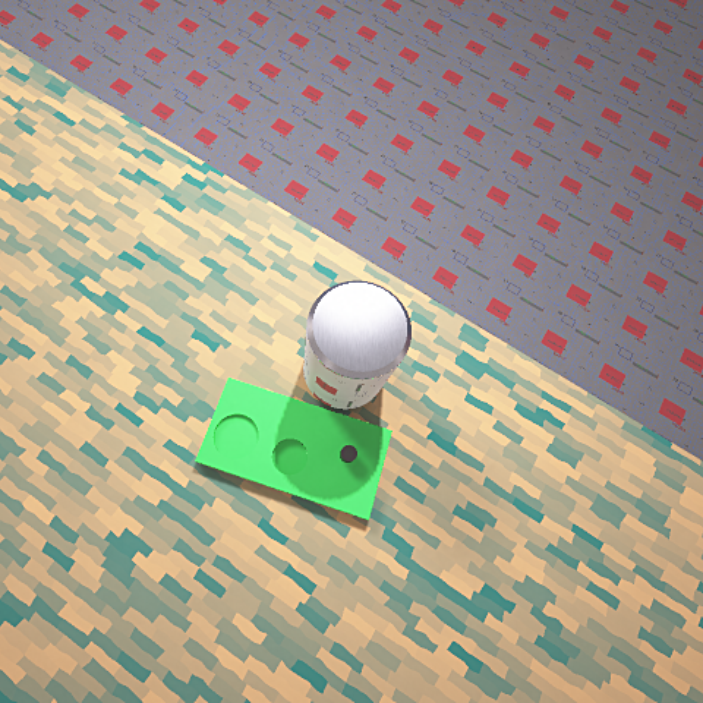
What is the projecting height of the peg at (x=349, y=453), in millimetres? approximately 13 mm
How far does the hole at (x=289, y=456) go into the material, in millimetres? approximately 6 mm
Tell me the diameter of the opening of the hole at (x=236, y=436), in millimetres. approximately 38 mm
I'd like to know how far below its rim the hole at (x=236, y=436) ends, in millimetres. approximately 5 mm
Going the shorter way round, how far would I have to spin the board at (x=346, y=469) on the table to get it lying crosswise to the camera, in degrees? approximately 16°
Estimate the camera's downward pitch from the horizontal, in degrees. approximately 70°
